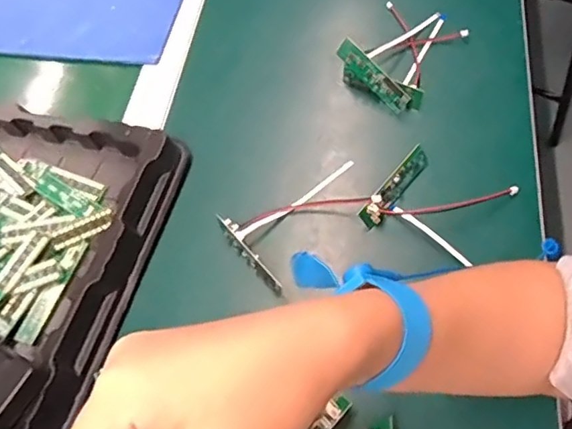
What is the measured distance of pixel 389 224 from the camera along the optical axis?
1.460ft

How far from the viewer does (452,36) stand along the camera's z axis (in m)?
0.504

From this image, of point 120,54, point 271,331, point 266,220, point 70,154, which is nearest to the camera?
point 271,331

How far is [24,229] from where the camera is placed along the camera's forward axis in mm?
474

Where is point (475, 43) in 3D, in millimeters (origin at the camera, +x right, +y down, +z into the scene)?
(193, -173, 505)

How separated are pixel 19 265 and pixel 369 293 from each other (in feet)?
1.089

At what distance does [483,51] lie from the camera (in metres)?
0.501

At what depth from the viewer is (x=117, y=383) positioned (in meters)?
0.190

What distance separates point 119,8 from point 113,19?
1.6cm

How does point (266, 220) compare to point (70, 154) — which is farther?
point (70, 154)

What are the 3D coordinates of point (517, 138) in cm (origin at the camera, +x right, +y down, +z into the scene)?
(21.0, -6.9, 45.2)

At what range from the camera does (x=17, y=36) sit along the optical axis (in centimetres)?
60.8

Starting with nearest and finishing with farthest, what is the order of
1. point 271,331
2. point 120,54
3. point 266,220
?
1. point 271,331
2. point 266,220
3. point 120,54

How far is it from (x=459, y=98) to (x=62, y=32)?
1.412 feet

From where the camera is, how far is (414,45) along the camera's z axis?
512 mm

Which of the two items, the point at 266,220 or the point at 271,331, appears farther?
the point at 266,220

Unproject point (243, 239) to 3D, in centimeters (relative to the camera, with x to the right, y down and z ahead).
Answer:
(-3.1, 1.9, 44.5)

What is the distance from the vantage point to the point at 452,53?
1.658 ft

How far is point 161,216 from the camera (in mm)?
482

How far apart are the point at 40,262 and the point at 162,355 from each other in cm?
31.2

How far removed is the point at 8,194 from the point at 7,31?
0.726 feet

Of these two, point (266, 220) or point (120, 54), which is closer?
point (266, 220)

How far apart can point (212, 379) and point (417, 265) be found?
28.0 cm
